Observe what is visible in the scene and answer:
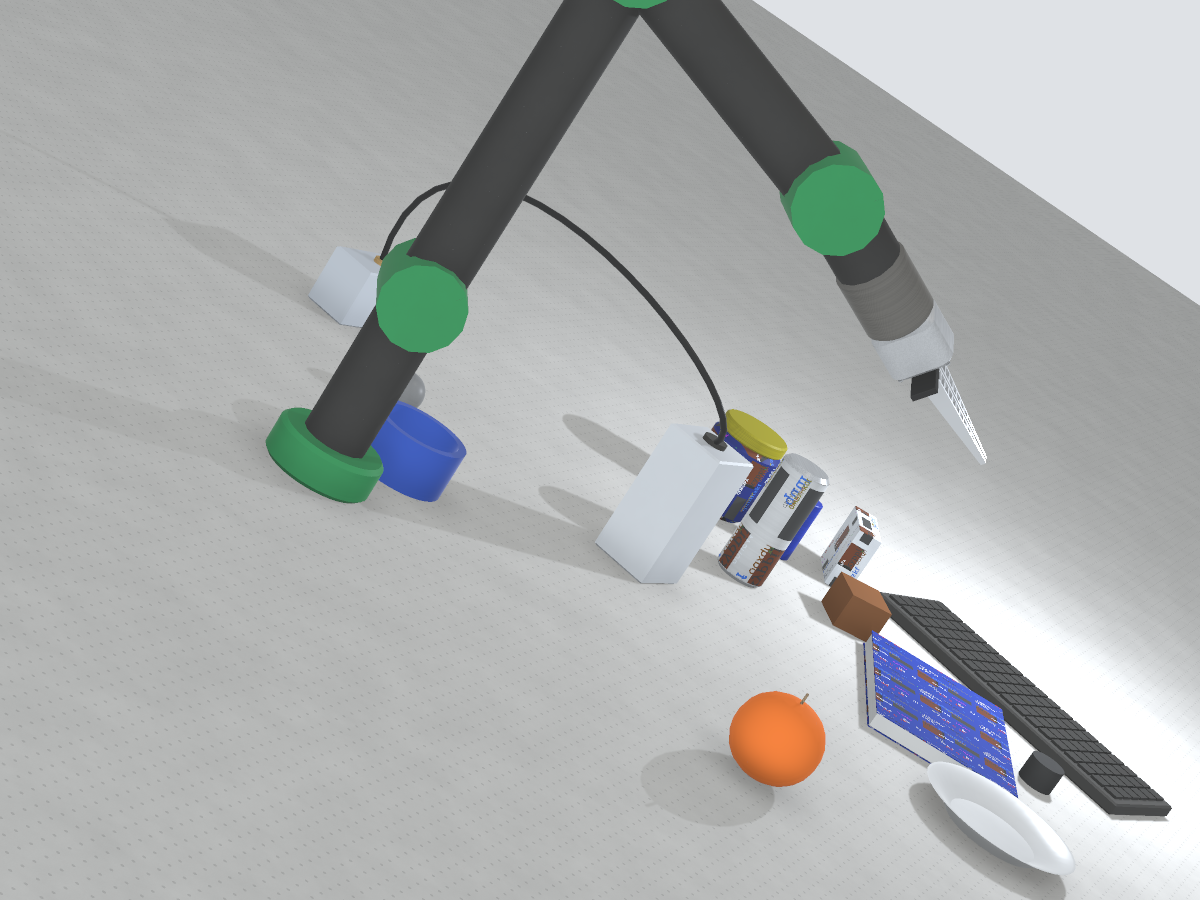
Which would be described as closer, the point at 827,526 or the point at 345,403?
the point at 345,403

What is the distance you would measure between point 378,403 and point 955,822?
0.651 m

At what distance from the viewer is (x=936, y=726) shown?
2.639 m

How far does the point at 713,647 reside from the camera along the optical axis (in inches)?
99.65

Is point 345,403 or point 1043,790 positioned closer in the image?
point 345,403

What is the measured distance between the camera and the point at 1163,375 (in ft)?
18.204

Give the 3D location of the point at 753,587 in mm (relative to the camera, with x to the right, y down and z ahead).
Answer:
(154, 138, 2757)

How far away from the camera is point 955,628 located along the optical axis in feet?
9.770

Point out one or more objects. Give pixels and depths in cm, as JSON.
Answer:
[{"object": "book", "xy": [934, 714], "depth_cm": 266.8}]

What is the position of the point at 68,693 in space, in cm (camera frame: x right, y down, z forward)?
(-33.8, 15.5, 175.1)

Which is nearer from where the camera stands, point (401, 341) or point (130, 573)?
point (130, 573)

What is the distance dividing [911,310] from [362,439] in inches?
18.56

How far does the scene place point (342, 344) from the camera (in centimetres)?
270.4

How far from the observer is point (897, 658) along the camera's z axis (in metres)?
2.762

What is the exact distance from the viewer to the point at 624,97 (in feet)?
15.943

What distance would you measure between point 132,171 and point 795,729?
99.2cm

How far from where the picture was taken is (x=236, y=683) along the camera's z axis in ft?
6.238

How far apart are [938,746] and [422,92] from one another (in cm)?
167.2
